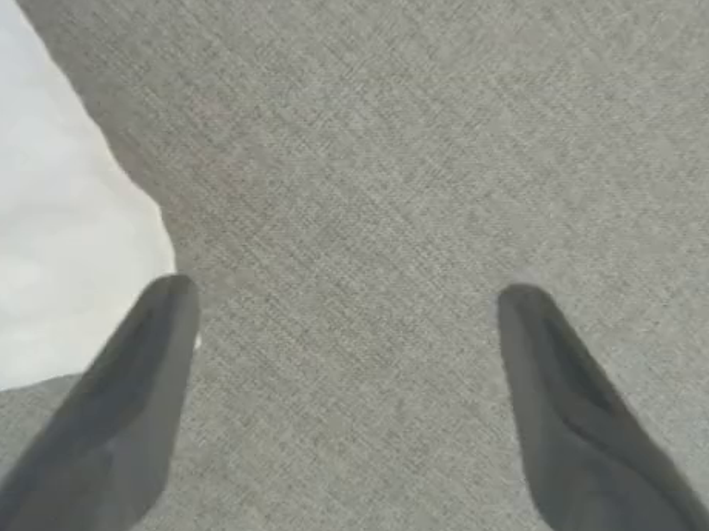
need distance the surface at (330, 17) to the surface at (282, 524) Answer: Estimated: 12.0 cm.
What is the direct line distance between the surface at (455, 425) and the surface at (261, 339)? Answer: About 5.5 cm.
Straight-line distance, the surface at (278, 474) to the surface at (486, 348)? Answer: That's roughly 5.9 cm.
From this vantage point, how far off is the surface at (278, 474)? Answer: I'd estimate 18.1 cm.
